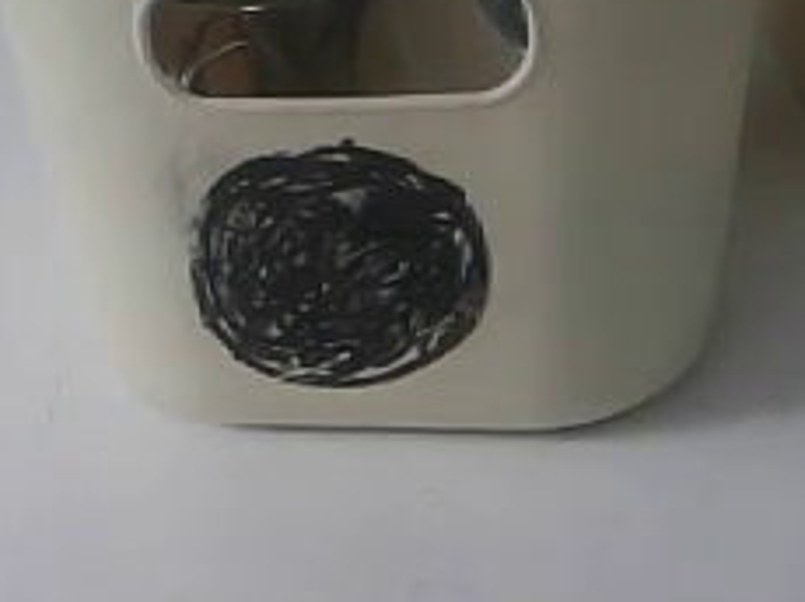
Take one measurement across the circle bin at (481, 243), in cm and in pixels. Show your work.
True size ≈ 15.9 cm
Opposite edges: (26, 91), (743, 91)
Size in pixels = 743 − 26 = 717 px
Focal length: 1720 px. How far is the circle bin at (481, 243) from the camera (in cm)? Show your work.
Distance from the camera = focal length × true size ÷ size in pixels = 1720 × 15.9 ÷ 717 = 38.1 cm
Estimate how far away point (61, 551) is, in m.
0.423
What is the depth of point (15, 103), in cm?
63.2
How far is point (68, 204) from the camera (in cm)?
41.4
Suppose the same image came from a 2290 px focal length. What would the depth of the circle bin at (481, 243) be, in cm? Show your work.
Distance from the camera = focal length × true size ÷ size in pixels = 2290 × 15.9 ÷ 717 = 50.8 cm
